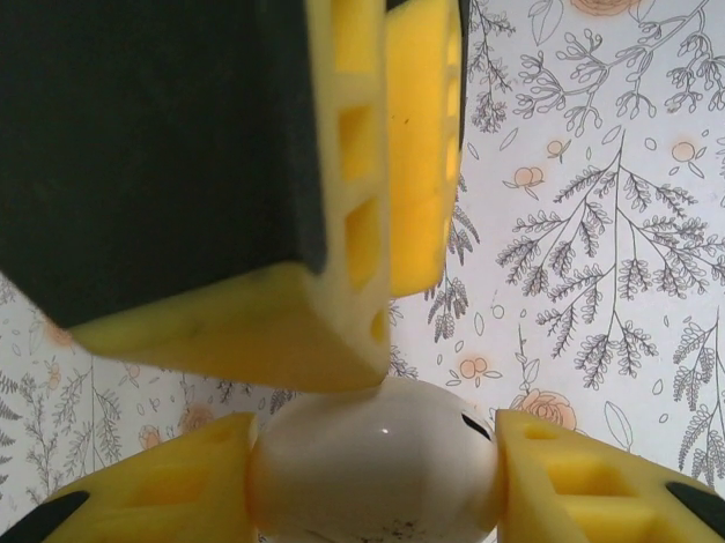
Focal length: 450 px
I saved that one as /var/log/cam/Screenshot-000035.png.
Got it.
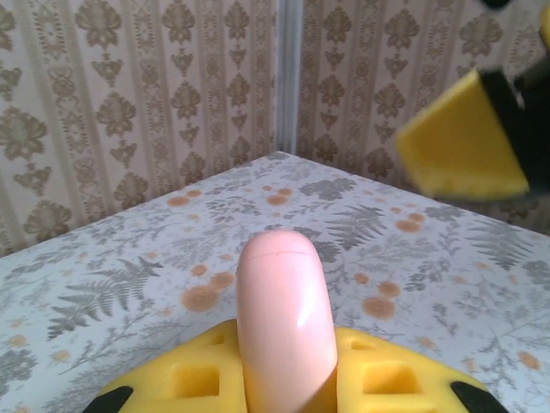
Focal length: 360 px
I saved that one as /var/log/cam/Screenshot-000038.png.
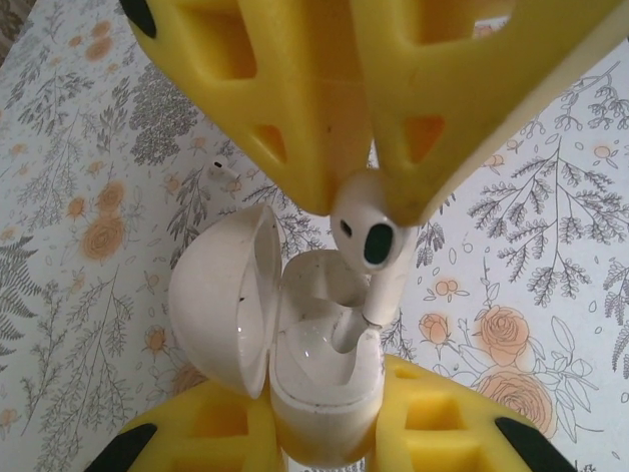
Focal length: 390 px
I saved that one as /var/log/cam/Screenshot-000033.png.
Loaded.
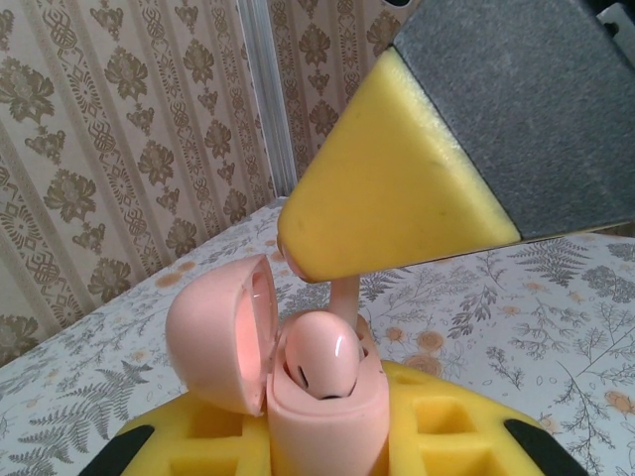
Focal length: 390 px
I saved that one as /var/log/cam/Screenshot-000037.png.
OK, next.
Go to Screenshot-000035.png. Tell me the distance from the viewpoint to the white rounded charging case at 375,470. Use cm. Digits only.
6.9

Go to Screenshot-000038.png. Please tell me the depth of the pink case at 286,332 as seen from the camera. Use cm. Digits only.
6.6

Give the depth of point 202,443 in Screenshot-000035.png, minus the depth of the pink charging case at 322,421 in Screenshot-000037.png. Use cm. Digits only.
2.3

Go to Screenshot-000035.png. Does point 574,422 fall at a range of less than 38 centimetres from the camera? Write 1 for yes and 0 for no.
1

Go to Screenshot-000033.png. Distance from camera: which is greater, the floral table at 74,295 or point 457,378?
floral table at 74,295

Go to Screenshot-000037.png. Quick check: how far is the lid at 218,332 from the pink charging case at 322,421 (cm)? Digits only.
2.0

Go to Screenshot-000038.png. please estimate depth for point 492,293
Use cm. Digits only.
46.5

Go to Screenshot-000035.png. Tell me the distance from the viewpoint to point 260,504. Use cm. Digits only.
7.4

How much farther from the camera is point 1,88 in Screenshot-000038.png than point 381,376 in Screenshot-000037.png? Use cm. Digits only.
40.2

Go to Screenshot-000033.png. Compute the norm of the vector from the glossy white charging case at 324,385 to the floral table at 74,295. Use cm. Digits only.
33.8

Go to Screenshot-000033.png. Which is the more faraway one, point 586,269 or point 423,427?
point 586,269

